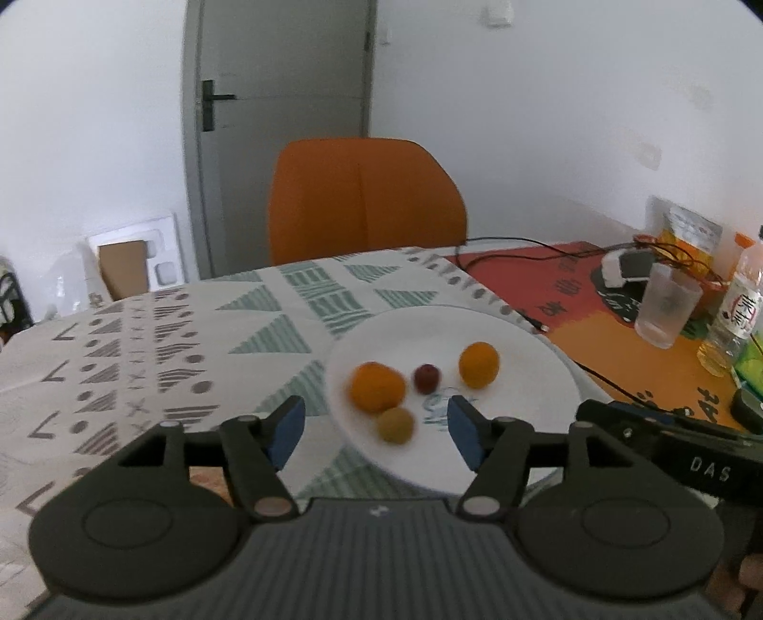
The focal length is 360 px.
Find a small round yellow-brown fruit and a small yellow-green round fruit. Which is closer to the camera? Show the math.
Small round yellow-brown fruit: at (480, 360), depth ~ 28.2 cm
Small yellow-green round fruit: at (396, 425), depth ~ 23.9 cm
Comparison: 23.9 < 28.2
Closer to the camera: small yellow-green round fruit
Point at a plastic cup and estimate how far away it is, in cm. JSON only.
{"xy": [671, 295], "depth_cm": 35.2}
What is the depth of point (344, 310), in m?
0.40
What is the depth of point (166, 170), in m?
1.25
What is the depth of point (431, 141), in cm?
122.5
